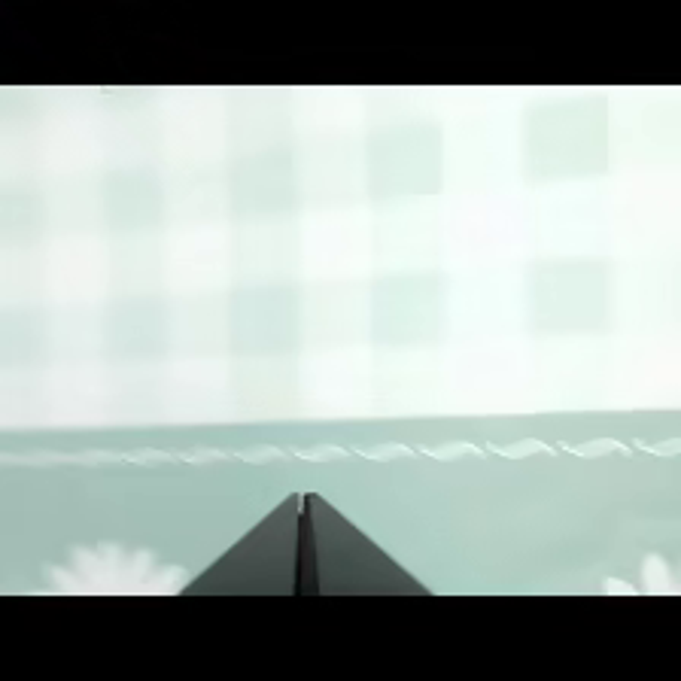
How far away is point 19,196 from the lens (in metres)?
0.42

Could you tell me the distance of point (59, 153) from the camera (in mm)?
414

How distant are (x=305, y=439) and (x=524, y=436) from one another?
116 millimetres

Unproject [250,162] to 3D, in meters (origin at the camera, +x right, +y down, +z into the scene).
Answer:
(-0.025, -0.119, 0.383)

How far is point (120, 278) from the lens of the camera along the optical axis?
0.41 m

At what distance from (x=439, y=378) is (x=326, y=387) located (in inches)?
2.40

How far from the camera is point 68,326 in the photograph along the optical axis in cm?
41.5

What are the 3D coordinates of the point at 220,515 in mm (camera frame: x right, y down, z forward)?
(-44, 80, 409)

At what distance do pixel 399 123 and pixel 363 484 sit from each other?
0.19 metres

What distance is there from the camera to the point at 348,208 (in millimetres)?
374

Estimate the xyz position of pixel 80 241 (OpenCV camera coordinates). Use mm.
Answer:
(-127, -81, 412)

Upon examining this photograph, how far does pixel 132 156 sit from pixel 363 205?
5.44 inches

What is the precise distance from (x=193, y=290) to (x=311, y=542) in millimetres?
255

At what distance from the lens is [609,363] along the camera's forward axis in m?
0.35

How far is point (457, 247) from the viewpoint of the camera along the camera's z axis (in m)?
0.36

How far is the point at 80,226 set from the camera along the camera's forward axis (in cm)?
41.2

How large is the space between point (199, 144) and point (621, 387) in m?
0.26

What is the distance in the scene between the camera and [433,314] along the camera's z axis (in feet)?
1.21
